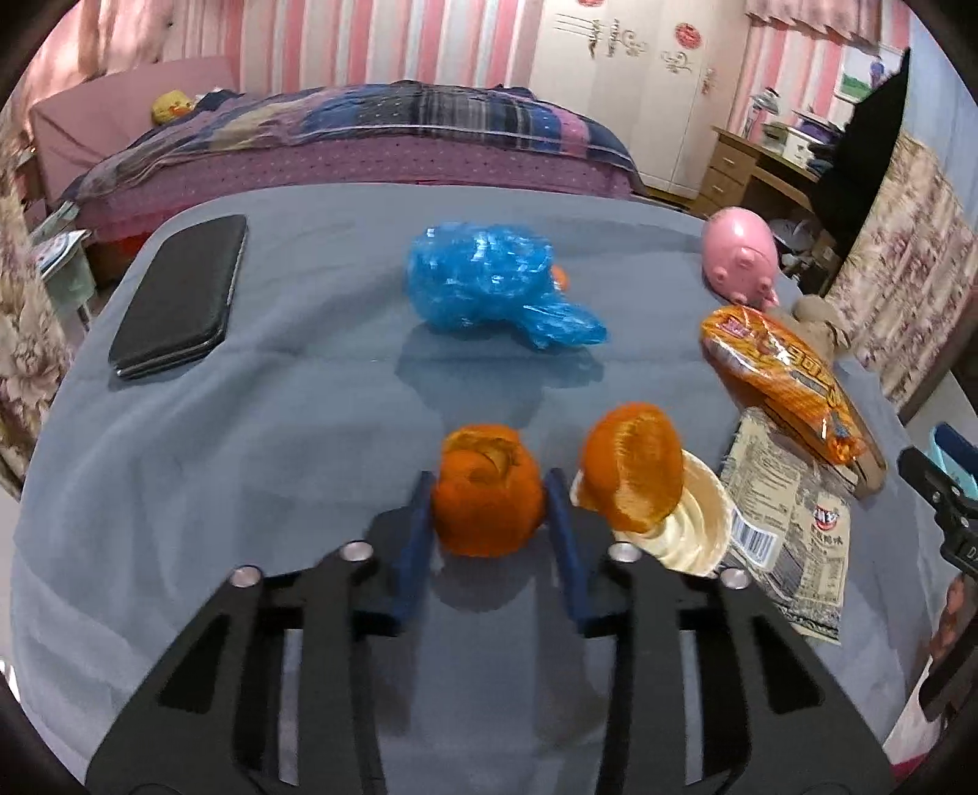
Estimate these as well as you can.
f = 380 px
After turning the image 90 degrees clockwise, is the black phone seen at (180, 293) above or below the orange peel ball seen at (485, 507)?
Above.
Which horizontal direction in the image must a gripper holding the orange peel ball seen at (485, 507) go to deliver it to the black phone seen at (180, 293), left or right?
Left.
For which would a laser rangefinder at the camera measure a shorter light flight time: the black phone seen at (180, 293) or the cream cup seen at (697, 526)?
The cream cup.
